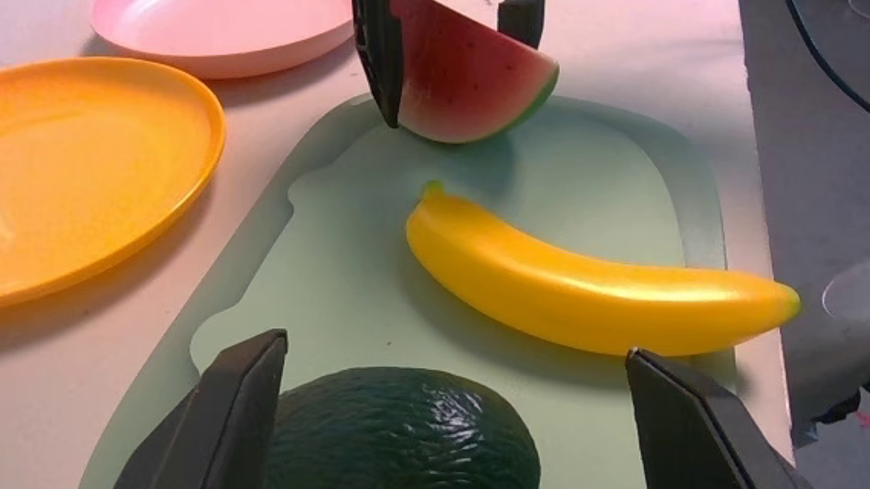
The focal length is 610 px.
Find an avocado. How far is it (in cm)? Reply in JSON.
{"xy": [404, 468], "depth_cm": 14.2}
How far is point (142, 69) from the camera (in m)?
0.354
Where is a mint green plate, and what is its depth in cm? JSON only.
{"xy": [598, 181], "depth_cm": 30.1}
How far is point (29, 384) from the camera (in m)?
0.239
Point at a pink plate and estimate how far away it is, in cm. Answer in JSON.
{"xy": [214, 20], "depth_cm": 41.7}
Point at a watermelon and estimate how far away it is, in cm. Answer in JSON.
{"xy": [476, 81], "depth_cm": 29.1}
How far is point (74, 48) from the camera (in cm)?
40.8
